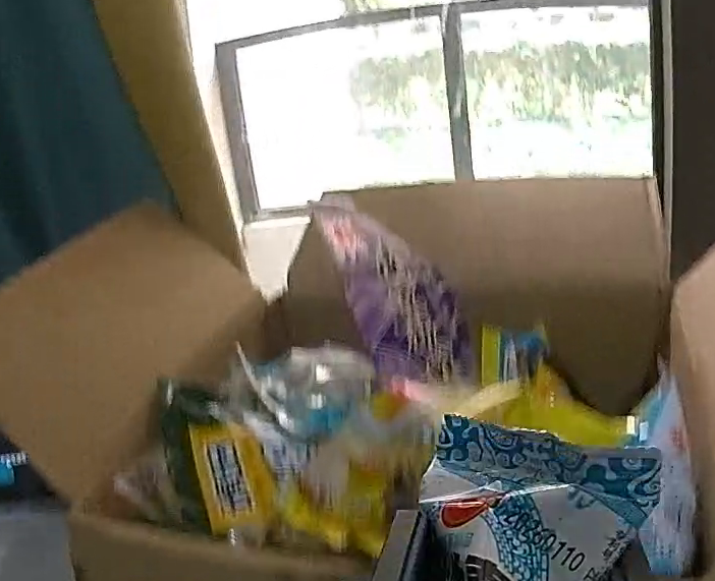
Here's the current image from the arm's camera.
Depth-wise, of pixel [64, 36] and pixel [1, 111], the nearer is pixel [64, 36].
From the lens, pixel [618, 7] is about 62.2 inches away.
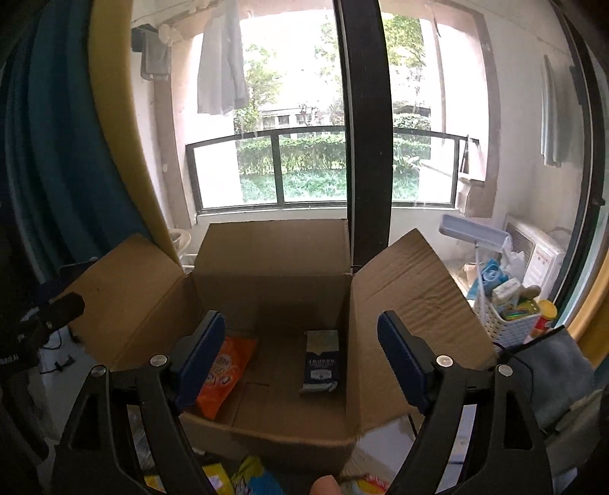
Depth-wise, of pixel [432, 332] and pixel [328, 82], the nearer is pixel [432, 332].
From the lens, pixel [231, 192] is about 74.5 inches away.
